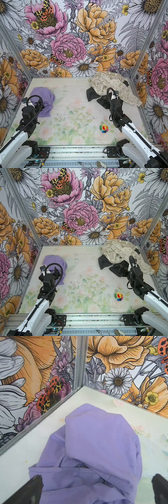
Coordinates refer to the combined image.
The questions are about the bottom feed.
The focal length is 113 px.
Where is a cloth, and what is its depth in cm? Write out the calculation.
Position in the image: (97, 442)
Edge pixels: (37, 462), (141, 462)
Size in the image = 141 - 37 = 104 px
Physical size ≈ 23.2 cm
Depth = focal length * physical size / size in the image = 113 * 23.2 / 104 = 25.2 cm
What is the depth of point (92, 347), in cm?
49.8
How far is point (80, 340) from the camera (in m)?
0.47
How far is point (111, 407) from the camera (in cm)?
47.4
